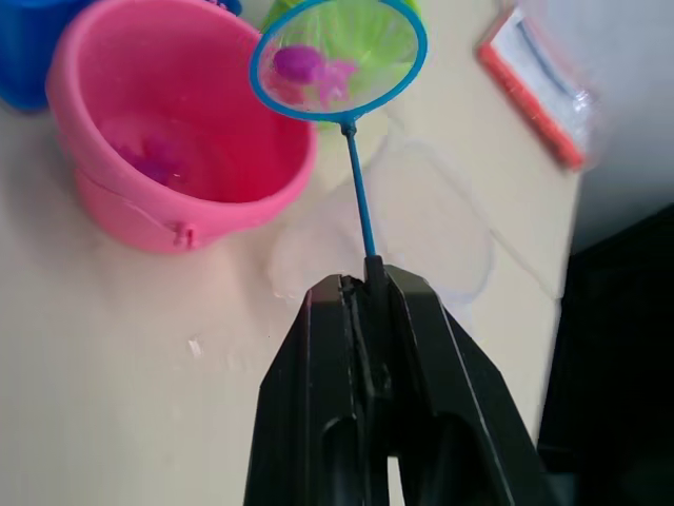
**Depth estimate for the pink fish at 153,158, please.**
About 9.2 inches.

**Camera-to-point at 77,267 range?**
About 8.1 inches.

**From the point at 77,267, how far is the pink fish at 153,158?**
About 2.8 inches.

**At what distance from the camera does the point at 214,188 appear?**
About 9.9 inches.

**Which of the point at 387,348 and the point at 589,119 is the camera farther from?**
The point at 589,119.

